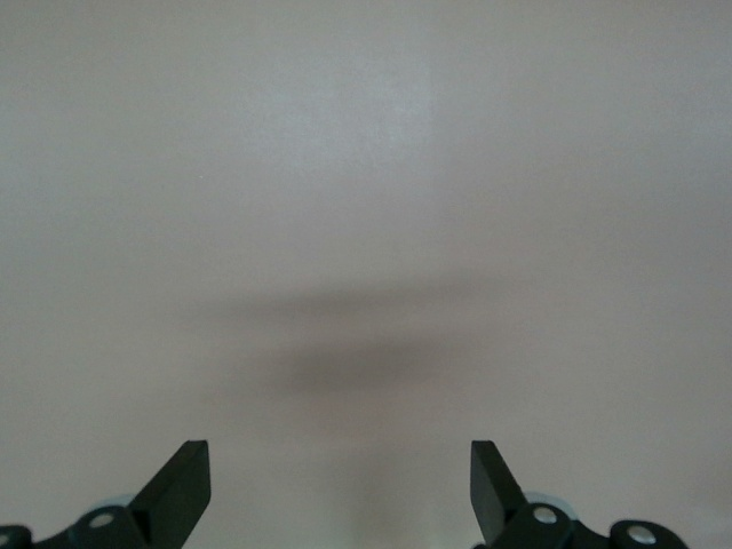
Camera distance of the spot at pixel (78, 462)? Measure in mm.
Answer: roughly 577 mm
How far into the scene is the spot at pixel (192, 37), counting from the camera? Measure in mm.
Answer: roughly 478 mm
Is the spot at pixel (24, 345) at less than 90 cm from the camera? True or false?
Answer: true
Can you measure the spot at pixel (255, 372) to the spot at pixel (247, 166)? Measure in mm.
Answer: roughly 253 mm
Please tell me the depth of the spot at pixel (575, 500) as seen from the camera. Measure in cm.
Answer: roughly 61.8 cm
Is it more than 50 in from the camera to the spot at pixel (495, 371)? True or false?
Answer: false
